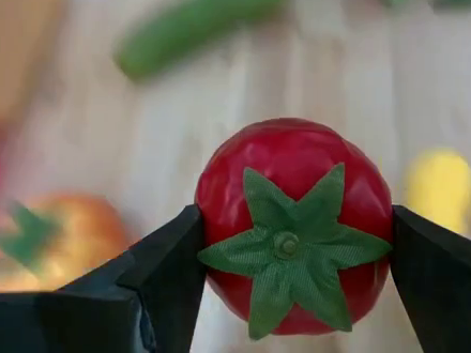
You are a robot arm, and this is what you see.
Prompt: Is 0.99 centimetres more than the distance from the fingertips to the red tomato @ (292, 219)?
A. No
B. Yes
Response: A

